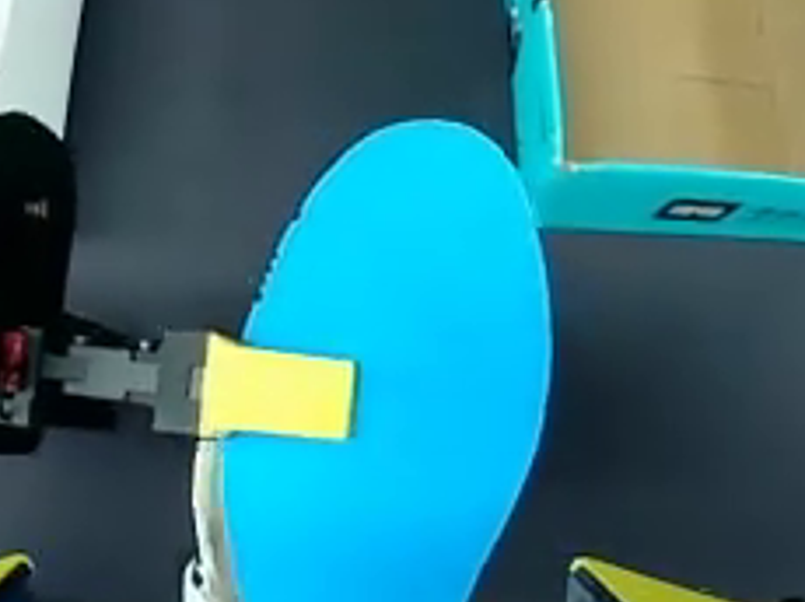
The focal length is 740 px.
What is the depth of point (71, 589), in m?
0.58
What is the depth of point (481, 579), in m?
0.54
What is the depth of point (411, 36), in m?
0.61
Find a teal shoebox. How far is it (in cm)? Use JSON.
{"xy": [736, 29], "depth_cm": 56.2}
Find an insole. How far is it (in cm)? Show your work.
Pixel: (411, 274)
Edge pixels: (223, 476), (497, 531)
Apparent span = √((497 - 223)² + (531 - 476)²) = 279 px
Physical span ≈ 7.9 cm
Depth = focal length × physical span / apparent span = 740 × 7.9 / 279 = 21.0 cm
